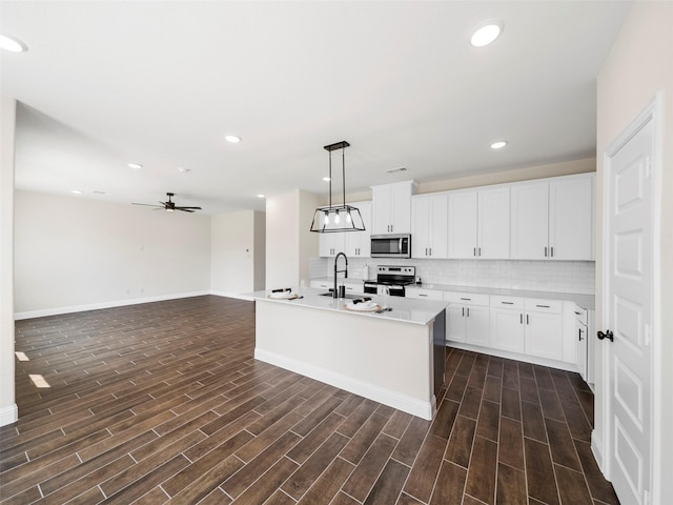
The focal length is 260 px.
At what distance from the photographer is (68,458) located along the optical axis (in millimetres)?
1870

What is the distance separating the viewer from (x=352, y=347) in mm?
2797

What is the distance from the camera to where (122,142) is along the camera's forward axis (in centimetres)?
312

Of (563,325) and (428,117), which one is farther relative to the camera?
(563,325)

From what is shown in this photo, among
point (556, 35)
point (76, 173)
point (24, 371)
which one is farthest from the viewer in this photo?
point (76, 173)

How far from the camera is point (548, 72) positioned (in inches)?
73.8

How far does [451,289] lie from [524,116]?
8.08 ft

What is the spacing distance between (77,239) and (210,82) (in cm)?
702

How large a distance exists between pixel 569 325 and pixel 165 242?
946 cm

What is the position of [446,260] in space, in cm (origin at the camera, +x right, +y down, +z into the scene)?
(197, 14, 469)

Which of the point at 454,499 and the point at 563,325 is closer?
the point at 454,499

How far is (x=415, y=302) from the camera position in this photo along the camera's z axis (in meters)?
2.99

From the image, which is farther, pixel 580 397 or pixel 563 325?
pixel 563 325

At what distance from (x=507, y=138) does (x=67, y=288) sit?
30.4ft

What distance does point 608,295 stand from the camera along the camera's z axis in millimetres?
1708

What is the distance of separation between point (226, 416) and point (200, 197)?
5222mm

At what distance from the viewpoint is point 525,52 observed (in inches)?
66.3

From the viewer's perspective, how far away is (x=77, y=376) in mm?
3137

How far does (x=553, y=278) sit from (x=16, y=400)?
660 centimetres

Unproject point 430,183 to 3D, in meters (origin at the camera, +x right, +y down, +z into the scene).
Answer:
(1.74, -1.27, 4.84)

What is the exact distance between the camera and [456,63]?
70.3 inches

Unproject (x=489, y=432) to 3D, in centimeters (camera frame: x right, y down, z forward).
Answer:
(125, 148, 214)

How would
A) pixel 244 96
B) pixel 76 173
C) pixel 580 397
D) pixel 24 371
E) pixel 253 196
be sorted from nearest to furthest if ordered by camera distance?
pixel 244 96 < pixel 580 397 < pixel 24 371 < pixel 76 173 < pixel 253 196
